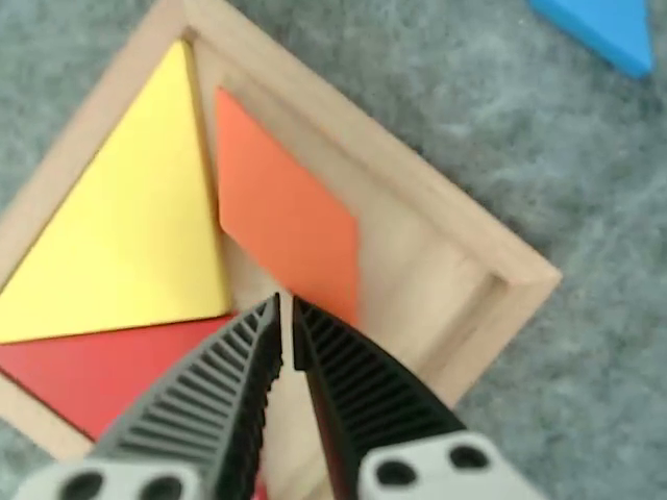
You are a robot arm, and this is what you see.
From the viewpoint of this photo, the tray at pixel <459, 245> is 11.4 cm away.
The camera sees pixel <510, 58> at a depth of 11.4 cm.
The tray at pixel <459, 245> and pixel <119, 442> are 8.2 cm apart.
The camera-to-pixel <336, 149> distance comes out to 11.4 cm.
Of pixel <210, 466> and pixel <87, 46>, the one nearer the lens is pixel <210, 466>.
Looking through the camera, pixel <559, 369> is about 12.0 cm away.
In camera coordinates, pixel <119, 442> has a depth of 7.8 cm.
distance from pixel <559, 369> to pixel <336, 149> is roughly 7.9 cm
